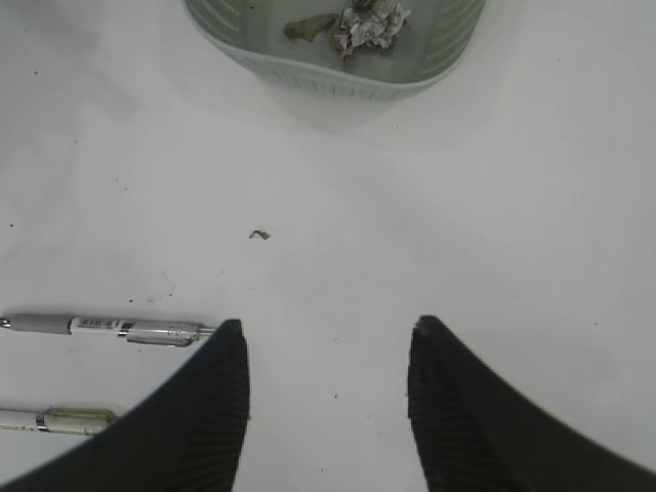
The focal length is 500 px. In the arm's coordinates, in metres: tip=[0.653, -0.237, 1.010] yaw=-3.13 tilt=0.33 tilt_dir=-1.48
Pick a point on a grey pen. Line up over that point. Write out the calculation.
Grey pen: at (104, 328)
Going straight down, the gripper lands at: (328, 233)
Gap right in the picture ≈ -0.146 m
Gap up in the picture ≈ -0.060 m
Picture right, in the arm's axes = (cos(yaw), sin(yaw)) = (cos(-3.13), sin(-3.13)) = (-1.000, -0.012)
Picture up, in the arm's axes = (-sin(yaw), cos(yaw)) = (0.012, -1.000)
Move = gap right × picture right + gap up × picture up = -0.146 × (-1.000, -0.012) + (-0.060) × (0.012, -1.000) = (0.145, 0.062) m
Goal = tip + move = (0.653, -0.237) + (0.145, 0.062) = (0.798, -0.175) m
Length of the move = √(0.145² + 0.062²) = 0.158 m
Lined up already (within 0.02 m)? 0.158 ≥ 0.02, so no
